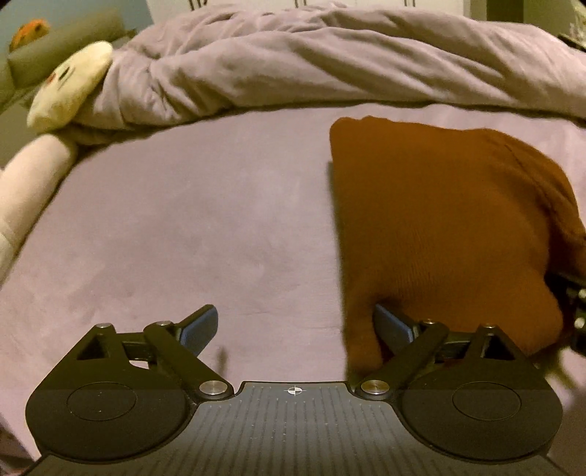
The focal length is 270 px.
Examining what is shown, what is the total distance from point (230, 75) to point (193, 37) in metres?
0.371

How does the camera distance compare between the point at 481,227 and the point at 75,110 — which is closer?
the point at 481,227

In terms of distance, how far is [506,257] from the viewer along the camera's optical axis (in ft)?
0.392

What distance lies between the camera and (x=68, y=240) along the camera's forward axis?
1.003 feet

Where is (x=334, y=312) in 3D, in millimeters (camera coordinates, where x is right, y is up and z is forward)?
(28, -48, 184)

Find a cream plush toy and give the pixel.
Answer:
(69, 87)

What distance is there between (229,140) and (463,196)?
1.069 feet

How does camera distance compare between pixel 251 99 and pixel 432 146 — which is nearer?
pixel 432 146

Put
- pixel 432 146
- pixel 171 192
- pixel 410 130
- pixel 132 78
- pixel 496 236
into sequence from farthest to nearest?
1. pixel 132 78
2. pixel 171 192
3. pixel 410 130
4. pixel 432 146
5. pixel 496 236

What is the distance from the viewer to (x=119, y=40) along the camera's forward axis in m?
1.045

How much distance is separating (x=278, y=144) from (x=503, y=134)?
0.266 metres

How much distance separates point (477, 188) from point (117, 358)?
0.210 metres

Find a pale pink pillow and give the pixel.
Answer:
(26, 190)

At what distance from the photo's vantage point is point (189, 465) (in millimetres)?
36

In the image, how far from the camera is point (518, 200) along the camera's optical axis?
14.1 centimetres

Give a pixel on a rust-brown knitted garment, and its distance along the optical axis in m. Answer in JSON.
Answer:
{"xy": [439, 219], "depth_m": 0.145}

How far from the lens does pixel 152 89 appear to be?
426 mm

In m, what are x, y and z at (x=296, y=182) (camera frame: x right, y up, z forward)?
(0.003, 0.064, 0.283)

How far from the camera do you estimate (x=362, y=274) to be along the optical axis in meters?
0.151

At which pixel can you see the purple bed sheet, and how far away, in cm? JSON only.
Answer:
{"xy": [182, 227], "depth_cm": 27.1}

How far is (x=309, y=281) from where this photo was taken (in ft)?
0.667

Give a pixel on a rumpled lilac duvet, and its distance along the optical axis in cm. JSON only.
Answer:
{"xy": [329, 62], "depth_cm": 35.2}
